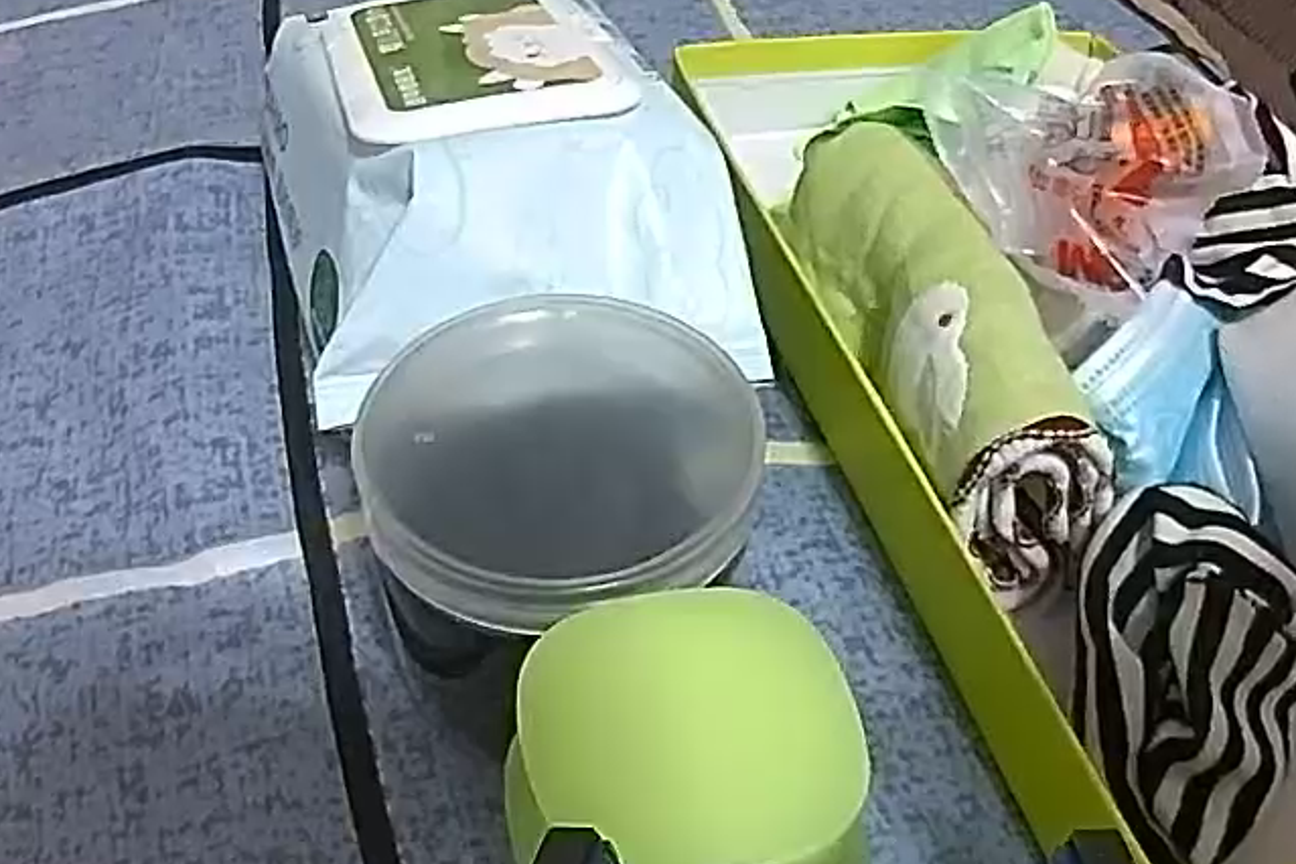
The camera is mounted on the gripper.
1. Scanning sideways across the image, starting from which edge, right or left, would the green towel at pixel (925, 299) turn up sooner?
Right
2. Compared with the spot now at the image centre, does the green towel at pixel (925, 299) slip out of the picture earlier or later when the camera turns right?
Later
